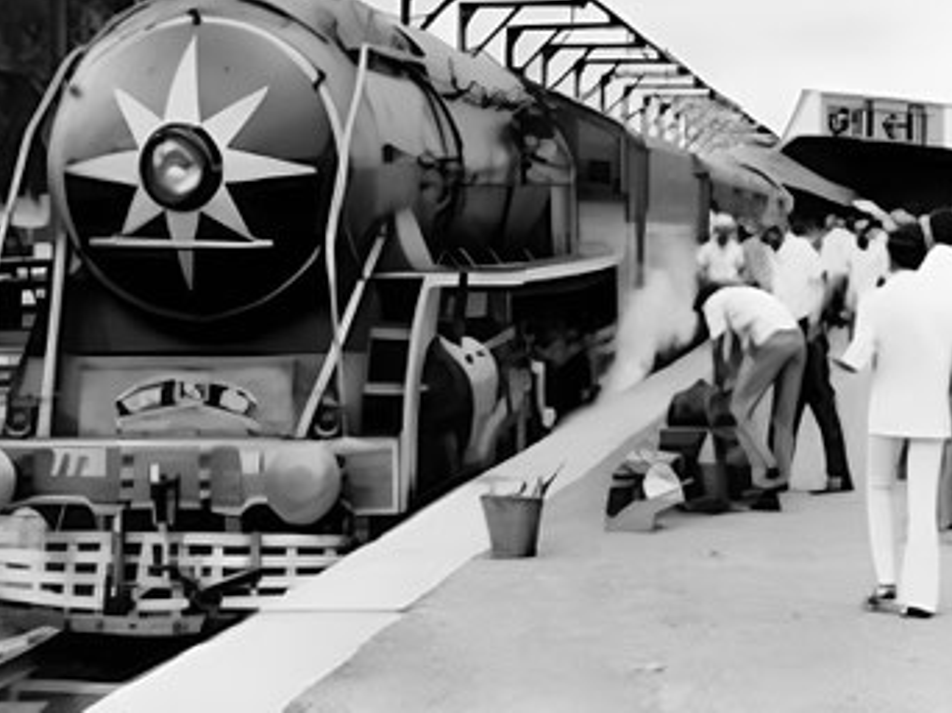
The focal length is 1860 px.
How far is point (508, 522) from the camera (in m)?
8.539
